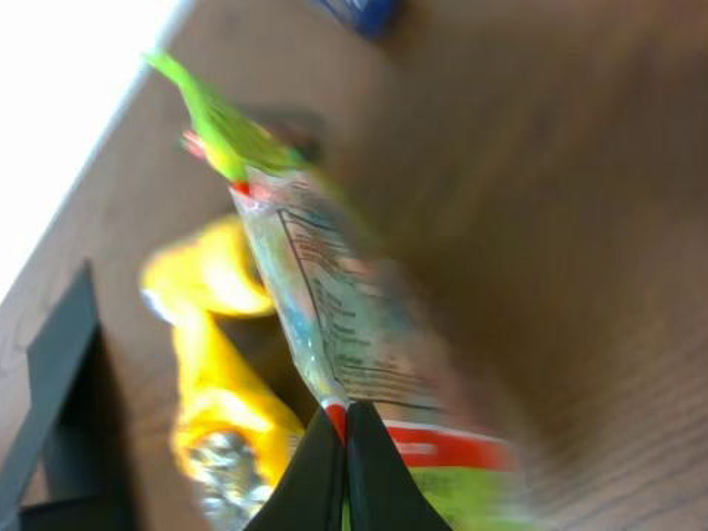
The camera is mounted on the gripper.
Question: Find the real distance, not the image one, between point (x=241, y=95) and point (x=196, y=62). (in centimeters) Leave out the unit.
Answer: 8.0

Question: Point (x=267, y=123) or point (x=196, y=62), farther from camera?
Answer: point (x=196, y=62)

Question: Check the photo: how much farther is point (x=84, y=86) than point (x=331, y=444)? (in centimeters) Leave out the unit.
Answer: 41.6

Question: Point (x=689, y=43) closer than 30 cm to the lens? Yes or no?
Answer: yes

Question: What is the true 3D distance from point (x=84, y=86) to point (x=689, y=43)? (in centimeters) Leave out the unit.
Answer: 52.8

